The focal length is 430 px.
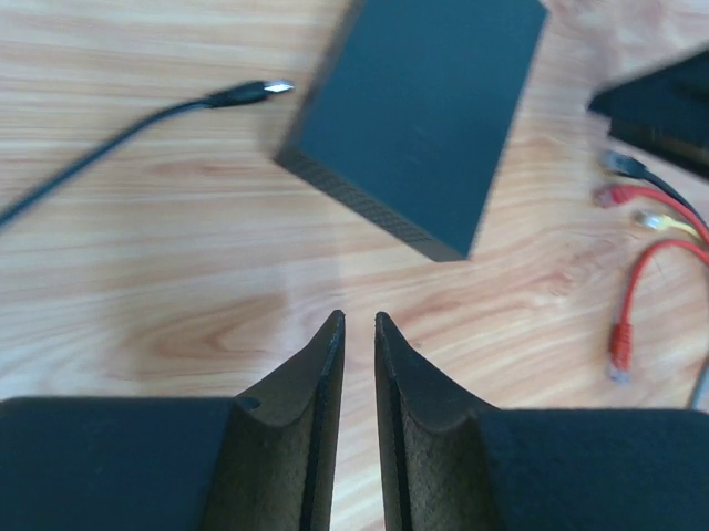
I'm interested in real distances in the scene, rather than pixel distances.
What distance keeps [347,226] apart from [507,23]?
0.142 meters

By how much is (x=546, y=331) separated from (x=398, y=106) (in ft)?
0.566

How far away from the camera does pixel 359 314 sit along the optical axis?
8.03 inches

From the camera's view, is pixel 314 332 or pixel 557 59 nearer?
pixel 314 332

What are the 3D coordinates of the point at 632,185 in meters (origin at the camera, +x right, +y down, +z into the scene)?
(0.205, -0.063, 0.324)

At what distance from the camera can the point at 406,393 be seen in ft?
0.274

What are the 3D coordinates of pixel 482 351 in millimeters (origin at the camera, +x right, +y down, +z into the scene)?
(68, 47, 244)

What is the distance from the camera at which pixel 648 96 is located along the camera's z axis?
8.07 inches

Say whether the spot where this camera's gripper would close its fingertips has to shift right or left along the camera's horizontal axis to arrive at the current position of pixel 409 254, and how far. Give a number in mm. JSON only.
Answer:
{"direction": "right", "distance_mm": 25}

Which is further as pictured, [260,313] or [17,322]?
[260,313]

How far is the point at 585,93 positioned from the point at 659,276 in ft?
0.534

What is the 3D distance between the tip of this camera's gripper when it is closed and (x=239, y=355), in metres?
0.057

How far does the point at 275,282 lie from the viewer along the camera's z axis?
0.183 meters

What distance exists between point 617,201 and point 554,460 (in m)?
0.322

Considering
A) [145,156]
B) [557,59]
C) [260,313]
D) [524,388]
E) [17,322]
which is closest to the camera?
[17,322]

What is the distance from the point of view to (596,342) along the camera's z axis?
30.1cm

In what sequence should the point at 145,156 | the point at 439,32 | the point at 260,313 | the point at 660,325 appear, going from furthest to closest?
the point at 660,325
the point at 439,32
the point at 260,313
the point at 145,156

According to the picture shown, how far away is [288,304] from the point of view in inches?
7.31

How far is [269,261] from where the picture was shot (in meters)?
0.182

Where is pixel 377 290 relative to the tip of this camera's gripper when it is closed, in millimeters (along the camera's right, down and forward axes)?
(8, -10, 60)

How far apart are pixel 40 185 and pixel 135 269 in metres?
0.040

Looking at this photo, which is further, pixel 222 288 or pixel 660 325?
pixel 660 325

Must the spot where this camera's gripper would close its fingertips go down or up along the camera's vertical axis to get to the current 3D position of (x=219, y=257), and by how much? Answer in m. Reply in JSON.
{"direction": "up", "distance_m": 0.025}

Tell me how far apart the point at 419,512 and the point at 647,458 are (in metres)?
0.039

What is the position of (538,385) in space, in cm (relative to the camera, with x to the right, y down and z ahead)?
(11.1, 7.3, 26.9)

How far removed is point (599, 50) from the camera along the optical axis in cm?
31.5

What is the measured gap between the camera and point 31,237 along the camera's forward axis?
0.140 m
